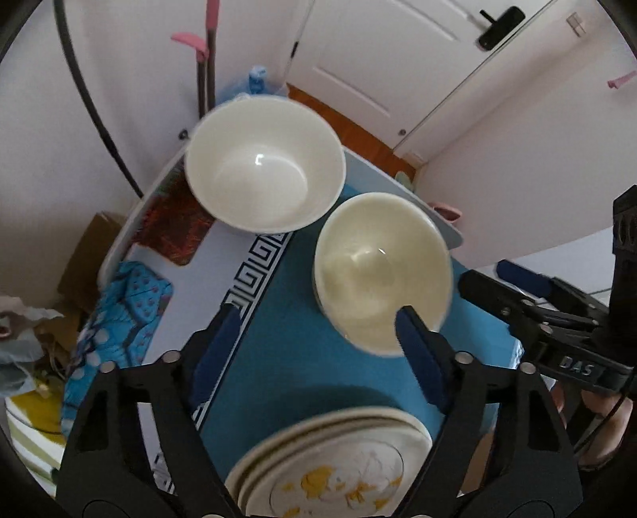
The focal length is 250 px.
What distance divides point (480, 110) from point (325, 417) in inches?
45.62

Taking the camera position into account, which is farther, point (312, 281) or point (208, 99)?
point (208, 99)

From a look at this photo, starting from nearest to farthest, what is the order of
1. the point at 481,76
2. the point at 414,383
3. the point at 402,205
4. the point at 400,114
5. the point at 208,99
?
the point at 402,205 < the point at 414,383 < the point at 208,99 < the point at 481,76 < the point at 400,114

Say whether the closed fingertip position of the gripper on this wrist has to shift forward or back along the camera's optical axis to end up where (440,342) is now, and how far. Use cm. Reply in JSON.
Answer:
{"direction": "back", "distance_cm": 4.8}

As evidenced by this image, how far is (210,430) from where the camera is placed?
0.444 ft

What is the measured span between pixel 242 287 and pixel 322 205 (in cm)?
8.4

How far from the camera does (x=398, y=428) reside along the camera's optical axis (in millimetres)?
142

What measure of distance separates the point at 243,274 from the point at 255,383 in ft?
0.272

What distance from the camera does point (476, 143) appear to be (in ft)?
2.547

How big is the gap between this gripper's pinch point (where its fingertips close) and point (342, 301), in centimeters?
5.9

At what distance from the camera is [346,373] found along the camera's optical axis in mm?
182

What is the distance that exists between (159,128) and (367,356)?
0.780 metres

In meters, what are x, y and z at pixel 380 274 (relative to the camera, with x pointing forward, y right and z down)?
(0.200, 0.051, 0.022)

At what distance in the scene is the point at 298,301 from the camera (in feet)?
0.607

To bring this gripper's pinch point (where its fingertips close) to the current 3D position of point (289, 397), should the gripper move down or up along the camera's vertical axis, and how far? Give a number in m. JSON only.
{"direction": "down", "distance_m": 0.080}

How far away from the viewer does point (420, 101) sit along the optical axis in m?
0.887

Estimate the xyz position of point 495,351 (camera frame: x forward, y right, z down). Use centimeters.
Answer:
(24.8, 24.0, 14.1)

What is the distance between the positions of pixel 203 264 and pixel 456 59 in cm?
106.2

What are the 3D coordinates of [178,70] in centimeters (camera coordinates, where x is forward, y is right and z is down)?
(45.8, -38.5, -48.7)

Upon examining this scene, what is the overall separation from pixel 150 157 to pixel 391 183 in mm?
763

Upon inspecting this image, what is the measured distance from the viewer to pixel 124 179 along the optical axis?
1.832 ft

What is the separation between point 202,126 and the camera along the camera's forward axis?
13.9 cm

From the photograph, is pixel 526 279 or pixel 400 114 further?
pixel 400 114

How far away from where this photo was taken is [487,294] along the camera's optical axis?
0.357 feet

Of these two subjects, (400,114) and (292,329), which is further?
(400,114)

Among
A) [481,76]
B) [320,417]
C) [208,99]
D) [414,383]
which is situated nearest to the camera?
[320,417]

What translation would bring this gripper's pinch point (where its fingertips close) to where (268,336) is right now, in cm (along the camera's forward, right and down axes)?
(4.1, -3.7, 3.1)
